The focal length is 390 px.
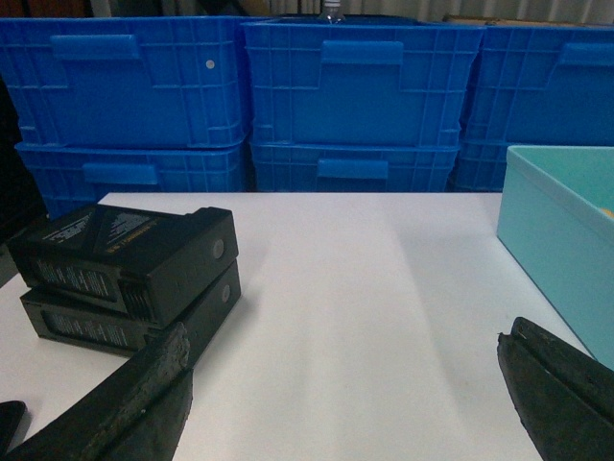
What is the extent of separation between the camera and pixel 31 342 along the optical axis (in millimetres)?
300

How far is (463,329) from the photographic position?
1.041 ft

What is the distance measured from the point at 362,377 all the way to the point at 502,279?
0.19 m

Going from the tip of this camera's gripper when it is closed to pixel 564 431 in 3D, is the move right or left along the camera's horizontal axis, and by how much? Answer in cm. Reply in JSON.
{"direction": "right", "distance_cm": 4.3}

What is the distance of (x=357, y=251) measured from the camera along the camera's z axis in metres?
0.42

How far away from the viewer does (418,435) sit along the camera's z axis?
0.777 feet

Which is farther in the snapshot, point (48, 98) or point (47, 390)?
point (48, 98)

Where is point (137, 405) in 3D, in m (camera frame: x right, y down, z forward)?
(-0.035, 0.032, 0.075)

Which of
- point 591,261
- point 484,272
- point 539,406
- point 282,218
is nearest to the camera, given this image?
point 539,406

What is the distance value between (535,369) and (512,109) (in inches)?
22.72

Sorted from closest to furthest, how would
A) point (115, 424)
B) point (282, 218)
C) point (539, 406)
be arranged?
point (115, 424)
point (539, 406)
point (282, 218)

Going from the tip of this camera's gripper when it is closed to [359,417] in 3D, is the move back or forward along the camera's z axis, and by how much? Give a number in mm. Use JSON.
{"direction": "forward", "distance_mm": 147}

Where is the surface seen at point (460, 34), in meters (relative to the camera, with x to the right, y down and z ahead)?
(0.180, -0.261, 0.486)

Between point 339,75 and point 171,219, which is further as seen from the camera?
point 339,75

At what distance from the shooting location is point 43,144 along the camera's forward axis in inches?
21.34

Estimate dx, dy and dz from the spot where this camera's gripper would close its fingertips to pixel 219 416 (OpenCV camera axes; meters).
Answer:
(-0.072, 0.090, 0.147)

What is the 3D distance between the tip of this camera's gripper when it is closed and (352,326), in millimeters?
226

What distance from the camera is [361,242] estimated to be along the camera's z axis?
0.44 m

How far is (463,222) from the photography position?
1.567 feet

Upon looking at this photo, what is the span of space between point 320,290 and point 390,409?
13.4 cm

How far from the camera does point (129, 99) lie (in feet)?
1.65

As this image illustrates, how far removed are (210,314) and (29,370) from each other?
0.435 ft

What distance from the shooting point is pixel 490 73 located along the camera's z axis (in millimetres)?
545

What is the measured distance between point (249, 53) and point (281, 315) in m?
0.36

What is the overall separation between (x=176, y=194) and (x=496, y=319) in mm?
431

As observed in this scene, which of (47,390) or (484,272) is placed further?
(484,272)

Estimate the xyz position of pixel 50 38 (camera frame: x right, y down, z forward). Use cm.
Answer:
(-32.0, -24.2, 46.1)
